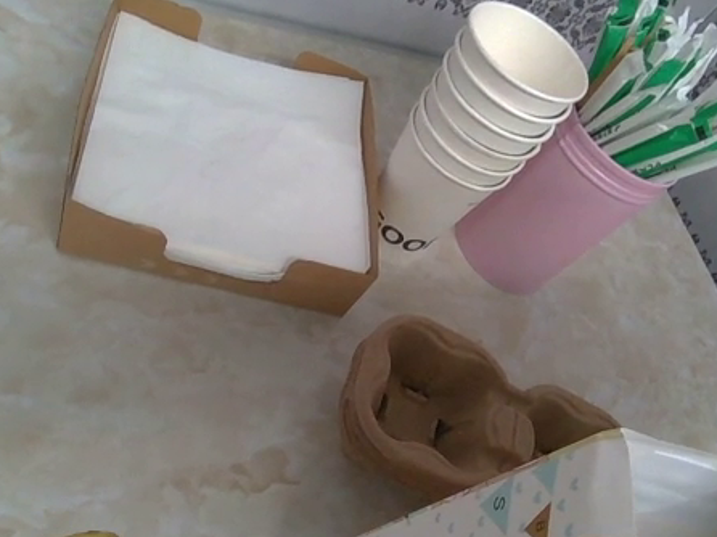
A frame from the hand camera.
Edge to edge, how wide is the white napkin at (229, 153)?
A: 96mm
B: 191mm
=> B: 191mm
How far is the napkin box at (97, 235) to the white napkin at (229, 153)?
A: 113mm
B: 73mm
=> A: 113mm
